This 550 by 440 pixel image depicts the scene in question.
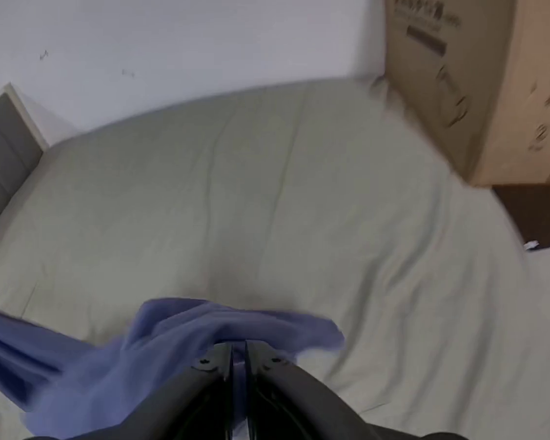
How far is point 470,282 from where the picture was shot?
354mm

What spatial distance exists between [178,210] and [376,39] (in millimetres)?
851

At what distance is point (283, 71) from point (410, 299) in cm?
83.5

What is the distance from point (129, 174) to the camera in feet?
2.133

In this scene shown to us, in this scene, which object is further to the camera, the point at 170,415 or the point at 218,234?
the point at 218,234

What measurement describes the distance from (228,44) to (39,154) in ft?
3.130

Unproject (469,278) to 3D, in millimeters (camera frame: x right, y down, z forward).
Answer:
(301, 87, 358)

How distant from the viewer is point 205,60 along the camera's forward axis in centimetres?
84.4

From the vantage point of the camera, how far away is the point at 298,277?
40.1 cm

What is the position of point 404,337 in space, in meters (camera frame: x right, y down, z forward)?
(0.173, 0.152, 0.321)

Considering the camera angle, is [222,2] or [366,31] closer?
[222,2]

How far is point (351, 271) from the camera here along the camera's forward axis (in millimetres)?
396

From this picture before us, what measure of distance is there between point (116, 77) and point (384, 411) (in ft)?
3.969

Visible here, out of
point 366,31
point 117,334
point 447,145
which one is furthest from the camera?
point 366,31

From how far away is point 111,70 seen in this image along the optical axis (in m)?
0.825

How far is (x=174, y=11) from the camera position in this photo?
70.1 cm

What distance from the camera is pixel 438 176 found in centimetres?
50.5

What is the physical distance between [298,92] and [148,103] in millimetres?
580

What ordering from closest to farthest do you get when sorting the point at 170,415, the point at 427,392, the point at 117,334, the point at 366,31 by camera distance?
the point at 170,415 < the point at 427,392 < the point at 117,334 < the point at 366,31

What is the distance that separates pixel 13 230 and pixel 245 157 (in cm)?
75.1

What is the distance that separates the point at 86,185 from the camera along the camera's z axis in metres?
0.659

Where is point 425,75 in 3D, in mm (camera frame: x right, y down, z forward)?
(394, -366, 592)

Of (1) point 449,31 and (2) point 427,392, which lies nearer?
(2) point 427,392
